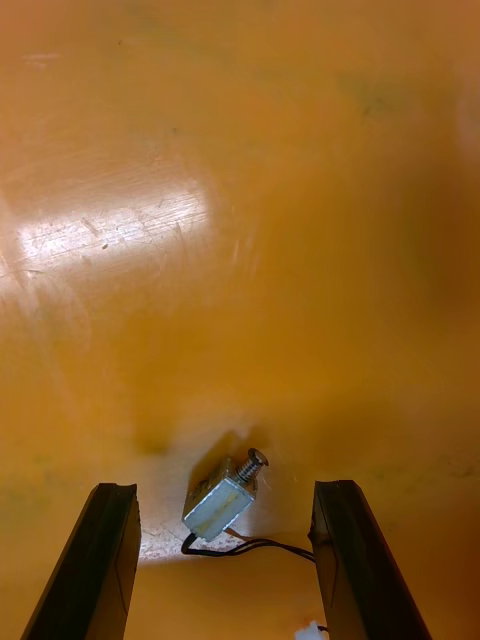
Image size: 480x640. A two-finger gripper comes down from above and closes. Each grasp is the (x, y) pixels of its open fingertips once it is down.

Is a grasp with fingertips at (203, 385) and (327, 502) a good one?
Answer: No

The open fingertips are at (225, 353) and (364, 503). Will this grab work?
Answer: No

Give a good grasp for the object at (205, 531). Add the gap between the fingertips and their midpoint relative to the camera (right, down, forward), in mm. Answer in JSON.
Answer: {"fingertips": [[182, 446], [268, 525]], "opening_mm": 36, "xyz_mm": [-1, 51, 114]}

